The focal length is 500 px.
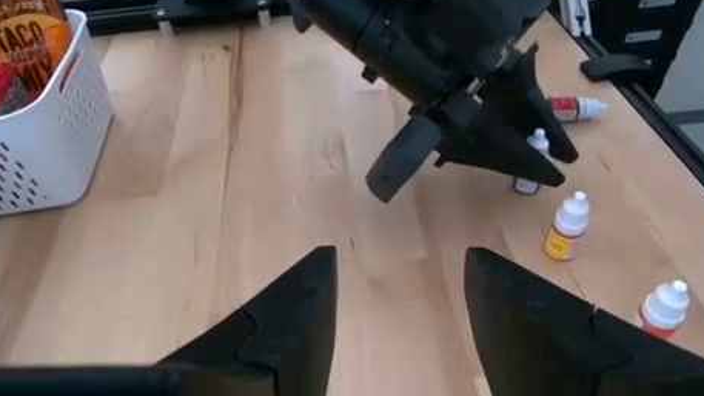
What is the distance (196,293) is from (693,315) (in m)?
0.287

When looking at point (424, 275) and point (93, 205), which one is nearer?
point (424, 275)

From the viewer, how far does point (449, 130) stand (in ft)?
0.973

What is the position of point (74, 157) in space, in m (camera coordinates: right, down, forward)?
(-0.194, -0.028, 0.350)

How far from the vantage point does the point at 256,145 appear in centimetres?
39.8

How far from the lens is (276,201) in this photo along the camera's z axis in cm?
35.4

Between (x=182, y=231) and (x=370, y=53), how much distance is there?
0.172 meters

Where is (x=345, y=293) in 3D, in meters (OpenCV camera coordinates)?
(-0.004, 0.057, 0.299)

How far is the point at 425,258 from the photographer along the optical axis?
0.313 metres

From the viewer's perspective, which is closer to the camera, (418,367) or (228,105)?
(418,367)

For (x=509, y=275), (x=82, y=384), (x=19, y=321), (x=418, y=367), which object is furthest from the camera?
(x=19, y=321)

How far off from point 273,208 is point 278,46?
226 millimetres

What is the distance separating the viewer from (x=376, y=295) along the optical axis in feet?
0.973

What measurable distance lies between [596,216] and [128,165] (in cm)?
34.5

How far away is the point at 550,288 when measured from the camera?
8.2 centimetres

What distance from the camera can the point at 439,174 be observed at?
365 mm

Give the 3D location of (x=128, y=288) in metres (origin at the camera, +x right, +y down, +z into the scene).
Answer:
(-0.137, 0.056, 0.309)

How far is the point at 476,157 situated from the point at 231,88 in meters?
0.247

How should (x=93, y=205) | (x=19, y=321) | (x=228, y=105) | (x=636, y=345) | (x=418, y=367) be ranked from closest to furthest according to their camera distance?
(x=636, y=345) → (x=418, y=367) → (x=19, y=321) → (x=93, y=205) → (x=228, y=105)

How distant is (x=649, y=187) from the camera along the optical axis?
346 millimetres

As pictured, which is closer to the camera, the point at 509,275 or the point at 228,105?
the point at 509,275

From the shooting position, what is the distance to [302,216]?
1.127 ft

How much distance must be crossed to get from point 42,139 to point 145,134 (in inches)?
4.03
